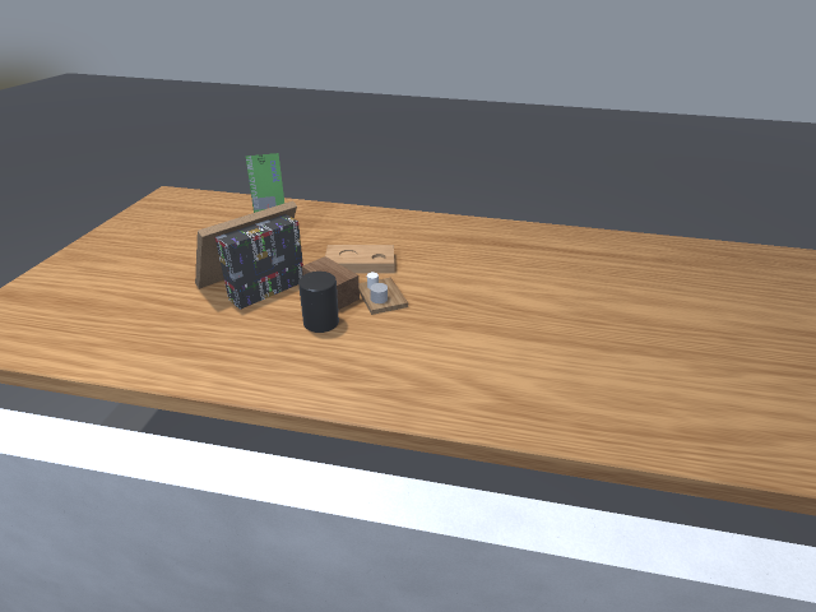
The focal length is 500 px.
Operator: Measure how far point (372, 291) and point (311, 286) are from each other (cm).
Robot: 10.5 centimeters
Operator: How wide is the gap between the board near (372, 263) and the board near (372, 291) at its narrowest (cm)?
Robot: 2.6 centimeters
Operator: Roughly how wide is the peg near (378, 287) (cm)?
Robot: 2.6 centimeters
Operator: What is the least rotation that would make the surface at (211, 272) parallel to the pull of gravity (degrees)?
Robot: 29°
